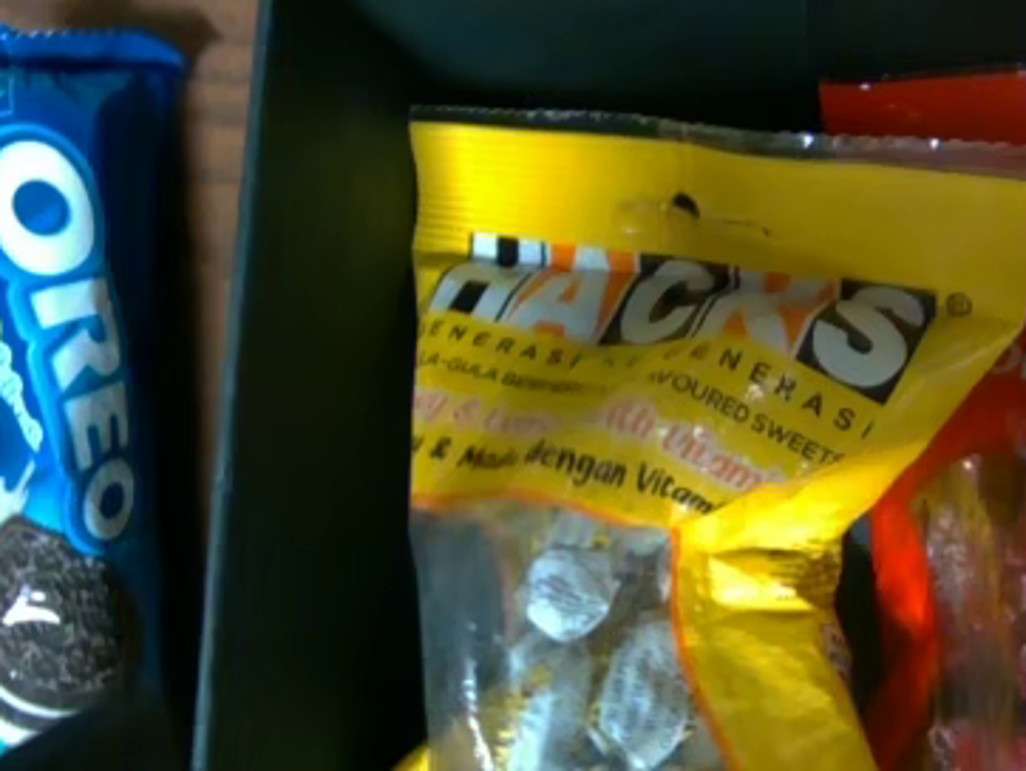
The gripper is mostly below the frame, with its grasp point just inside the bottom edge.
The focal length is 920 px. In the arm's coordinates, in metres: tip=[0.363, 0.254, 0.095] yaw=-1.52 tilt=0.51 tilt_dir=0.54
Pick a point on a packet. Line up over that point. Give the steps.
Packet: at (726, 301)
Where the gripper would land: (692, 632)
Error right in the image ~ 0.007 m
Error up in the image ~ 0.054 m
Image right, in the arm's axes = (cos(yaw), sin(yaw)) = (cos(-1.52), sin(-1.52)) = (0.051, -0.999)
Image up, in the arm's axes = (-sin(yaw), cos(yaw)) = (0.999, 0.051)
Move = error right * image right + error up * image up = 0.007 * (0.051, -0.999) + 0.054 * (0.999, 0.051) = (0.054, -0.004) m
New position = tip + move = (0.363, 0.254) + (0.054, -0.004) = (0.417, 0.250) m
Distance to move = sqrt(0.054**2 + (-0.004)**2) = 0.054 m
Lined up already (within 0.02 m)? 0.054 >= 0.02, so no
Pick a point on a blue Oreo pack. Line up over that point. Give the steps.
Blue Oreo pack: at (38, 106)
Where the gripper would land: (692, 632)
Error right in the image ~ -0.142 m
Error up in the image ~ 0.102 m
Image right, in the arm's axes = (cos(yaw), sin(yaw)) = (cos(-1.52), sin(-1.52)) = (0.051, -0.999)
Image up, in the arm's axes = (-sin(yaw), cos(yaw)) = (0.999, 0.051)
Move = error right * image right + error up * image up = -0.142 * (0.051, -0.999) + 0.102 * (0.999, 0.051) = (0.095, 0.147) m
New position = tip + move = (0.363, 0.254) + (0.095, 0.147) = (0.458, 0.401) m
Distance to move = sqrt(0.095**2 + 0.147**2) = 0.175 m
Lined up already (within 0.02 m)? 0.175 >= 0.02, so no
